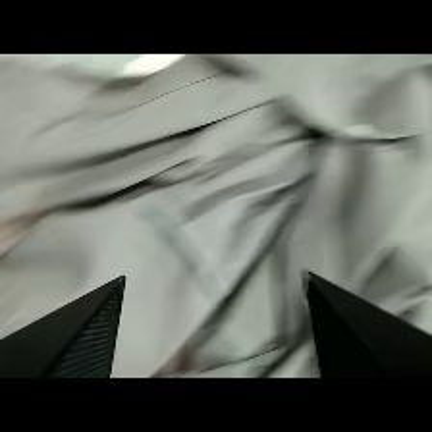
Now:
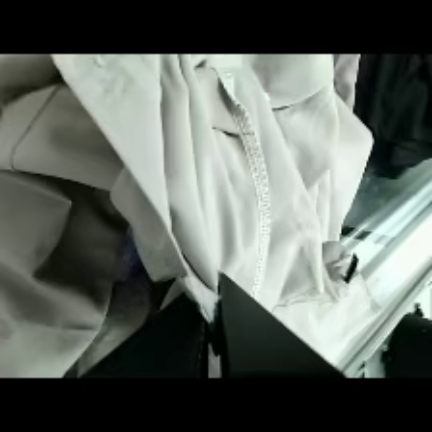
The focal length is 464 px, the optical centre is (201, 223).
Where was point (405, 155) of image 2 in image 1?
out of view
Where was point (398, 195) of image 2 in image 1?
out of view
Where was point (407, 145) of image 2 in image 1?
out of view
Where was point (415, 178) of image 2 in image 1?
out of view
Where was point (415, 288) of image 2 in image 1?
out of view
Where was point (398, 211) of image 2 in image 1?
out of view
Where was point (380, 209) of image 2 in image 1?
out of view
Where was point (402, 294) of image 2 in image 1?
out of view
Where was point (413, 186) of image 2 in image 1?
out of view
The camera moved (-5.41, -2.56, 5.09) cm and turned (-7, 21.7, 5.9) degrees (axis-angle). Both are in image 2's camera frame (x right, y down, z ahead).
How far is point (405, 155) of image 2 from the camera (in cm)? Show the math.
In image 1: out of view, so can't triangulate
Depth: about 57.6 cm
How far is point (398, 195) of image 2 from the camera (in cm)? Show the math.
In image 1: out of view, so can't triangulate
Depth: about 62.1 cm
